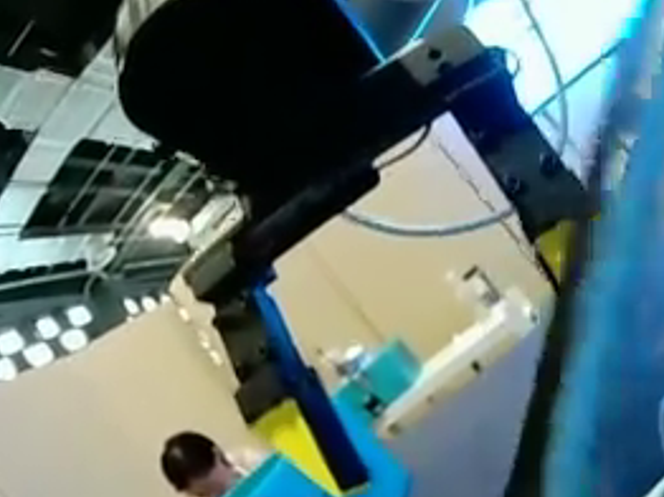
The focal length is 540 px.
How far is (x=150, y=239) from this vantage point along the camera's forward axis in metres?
7.636

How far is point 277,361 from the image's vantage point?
175 mm

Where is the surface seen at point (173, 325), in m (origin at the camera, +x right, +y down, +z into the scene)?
(-0.884, 0.375, 2.845)

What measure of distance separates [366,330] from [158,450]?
1.112m

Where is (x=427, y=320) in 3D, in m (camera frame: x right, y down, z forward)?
(0.407, 0.310, 2.259)

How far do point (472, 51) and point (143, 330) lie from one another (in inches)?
110.79

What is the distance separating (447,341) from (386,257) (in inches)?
17.55

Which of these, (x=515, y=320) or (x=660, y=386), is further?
(x=515, y=320)

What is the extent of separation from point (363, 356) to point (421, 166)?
80.6cm

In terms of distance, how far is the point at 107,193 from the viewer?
7.177 meters

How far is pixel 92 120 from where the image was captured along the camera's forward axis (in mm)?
5979

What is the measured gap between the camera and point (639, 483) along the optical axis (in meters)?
0.253

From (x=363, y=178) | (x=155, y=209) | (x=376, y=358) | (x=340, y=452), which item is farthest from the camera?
(x=155, y=209)

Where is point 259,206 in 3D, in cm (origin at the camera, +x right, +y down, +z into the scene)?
(-2.6, -1.5, 19.2)

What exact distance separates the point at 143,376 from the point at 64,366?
41.9 centimetres

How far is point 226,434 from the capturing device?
2510 millimetres

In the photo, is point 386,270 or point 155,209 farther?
point 155,209

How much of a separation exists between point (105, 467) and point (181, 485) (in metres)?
0.735

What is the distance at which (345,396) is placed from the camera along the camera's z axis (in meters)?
1.827

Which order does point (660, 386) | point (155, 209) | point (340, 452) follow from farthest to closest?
1. point (155, 209)
2. point (660, 386)
3. point (340, 452)

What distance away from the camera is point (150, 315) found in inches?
110.98

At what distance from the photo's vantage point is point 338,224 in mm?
2399

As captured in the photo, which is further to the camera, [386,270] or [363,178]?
[386,270]
